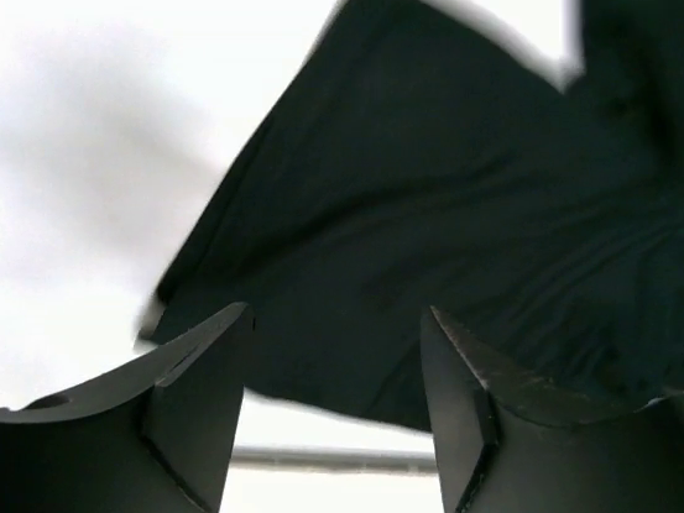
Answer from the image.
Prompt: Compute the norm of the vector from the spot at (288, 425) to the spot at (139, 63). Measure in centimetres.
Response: Approximately 28.7 cm.

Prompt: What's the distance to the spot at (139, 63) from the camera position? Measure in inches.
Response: Looks like 8.3 in.

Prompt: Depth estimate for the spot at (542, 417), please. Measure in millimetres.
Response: Estimated at 63 mm.

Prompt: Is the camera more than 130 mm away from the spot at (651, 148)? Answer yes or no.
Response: Yes

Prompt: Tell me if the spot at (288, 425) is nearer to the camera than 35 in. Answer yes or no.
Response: Yes

